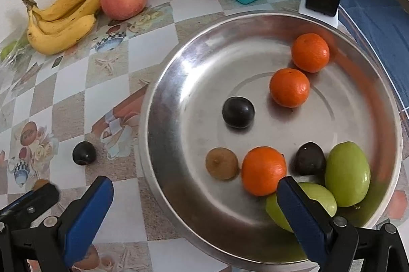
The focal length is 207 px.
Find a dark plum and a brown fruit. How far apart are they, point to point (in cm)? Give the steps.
Dark plum: at (238, 112), depth ≈ 16.4 cm
Brown fruit: at (222, 163), depth ≈ 15.2 cm
Difference in the image plane ≈ 4.2 cm
Depth difference = 16.4 - 15.2 = 1.2 cm
Total distance = √(difference in the image plane² + depth difference²) = √(4.2² + 1.2²) = 4.4 cm
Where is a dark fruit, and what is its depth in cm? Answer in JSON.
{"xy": [310, 158], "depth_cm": 13.8}
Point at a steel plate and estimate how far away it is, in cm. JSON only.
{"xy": [181, 78], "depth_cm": 19.7}
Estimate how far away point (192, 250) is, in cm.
15.0
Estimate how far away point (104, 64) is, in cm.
25.1
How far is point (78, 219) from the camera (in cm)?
6.8
